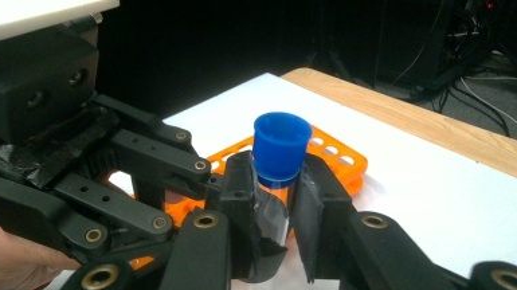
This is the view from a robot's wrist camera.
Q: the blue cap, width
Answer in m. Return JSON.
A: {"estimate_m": 0.013}
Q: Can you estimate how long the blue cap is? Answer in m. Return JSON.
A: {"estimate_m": 0.020}
